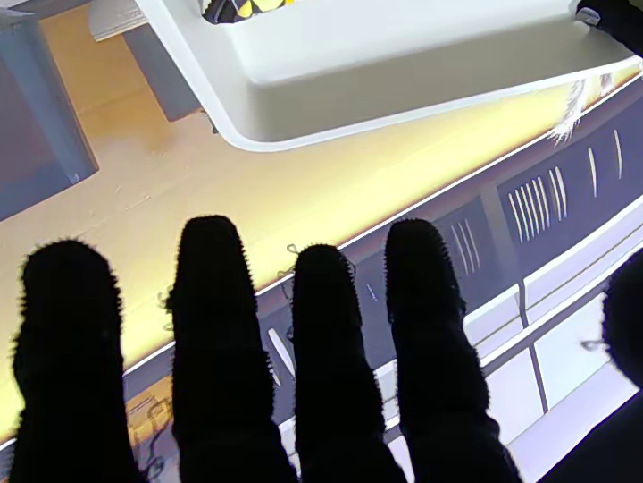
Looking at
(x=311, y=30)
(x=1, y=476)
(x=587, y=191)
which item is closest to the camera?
(x=311, y=30)

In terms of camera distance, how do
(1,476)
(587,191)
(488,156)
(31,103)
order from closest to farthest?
(31,103) < (1,476) < (488,156) < (587,191)

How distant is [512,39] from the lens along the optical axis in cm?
34.4

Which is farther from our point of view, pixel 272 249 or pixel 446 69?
pixel 272 249

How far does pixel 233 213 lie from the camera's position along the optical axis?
559mm

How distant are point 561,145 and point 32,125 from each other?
2.214 ft

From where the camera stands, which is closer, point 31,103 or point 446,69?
point 446,69

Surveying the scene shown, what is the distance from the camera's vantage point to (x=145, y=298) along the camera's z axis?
54.0 centimetres

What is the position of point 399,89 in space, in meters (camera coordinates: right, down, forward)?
(0.055, -0.105, 0.336)

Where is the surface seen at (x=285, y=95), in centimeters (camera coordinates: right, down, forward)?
(-2.4, -10.0, 33.7)

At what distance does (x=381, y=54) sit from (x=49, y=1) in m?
0.301

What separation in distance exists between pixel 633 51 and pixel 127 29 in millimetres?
422

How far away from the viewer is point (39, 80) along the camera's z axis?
17.52 inches

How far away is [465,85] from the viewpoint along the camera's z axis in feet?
1.108

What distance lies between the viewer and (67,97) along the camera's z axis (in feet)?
1.499

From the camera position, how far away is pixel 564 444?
2.938 feet

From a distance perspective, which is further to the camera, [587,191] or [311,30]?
[587,191]

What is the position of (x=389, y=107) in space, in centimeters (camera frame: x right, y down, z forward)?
(4.7, -9.2, 33.3)

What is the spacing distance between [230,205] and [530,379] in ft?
1.953

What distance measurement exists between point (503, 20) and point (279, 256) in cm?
35.9

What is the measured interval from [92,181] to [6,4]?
0.159m

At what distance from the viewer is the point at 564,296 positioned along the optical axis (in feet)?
2.615

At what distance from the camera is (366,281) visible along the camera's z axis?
67.1cm
